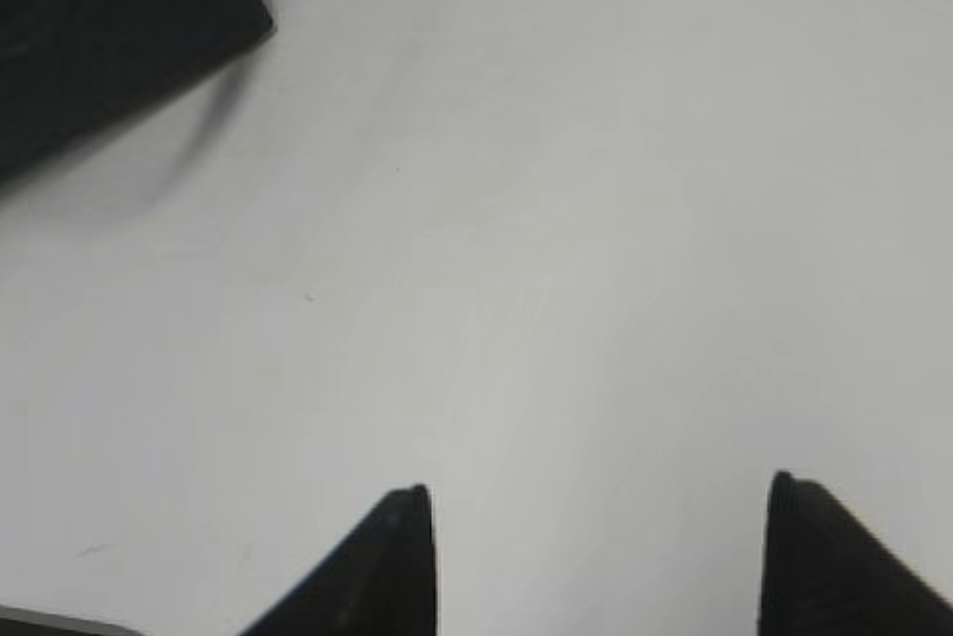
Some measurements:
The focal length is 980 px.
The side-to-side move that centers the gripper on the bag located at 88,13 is 20.1 cm to the left.
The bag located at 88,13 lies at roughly 40.1 cm from the camera.
